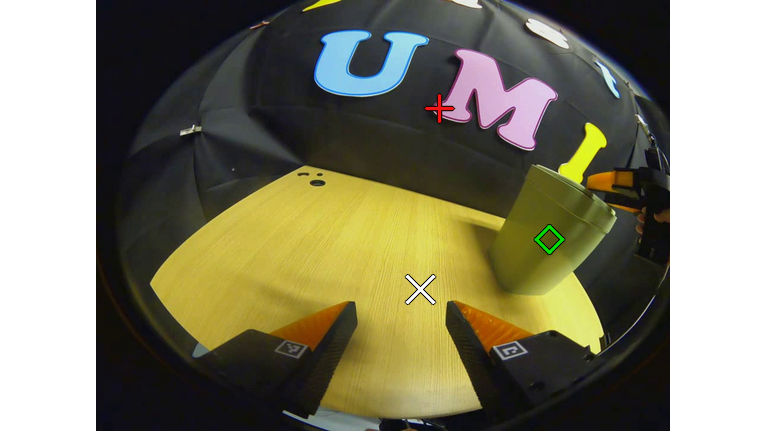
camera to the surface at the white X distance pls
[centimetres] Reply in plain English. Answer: 32.8 centimetres, roughly.
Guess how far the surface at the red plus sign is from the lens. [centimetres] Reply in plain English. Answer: Looks like 45.0 centimetres.
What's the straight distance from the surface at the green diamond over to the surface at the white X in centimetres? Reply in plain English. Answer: ~27.0 centimetres
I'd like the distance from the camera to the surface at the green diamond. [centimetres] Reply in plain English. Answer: About 25.0 centimetres from the camera.
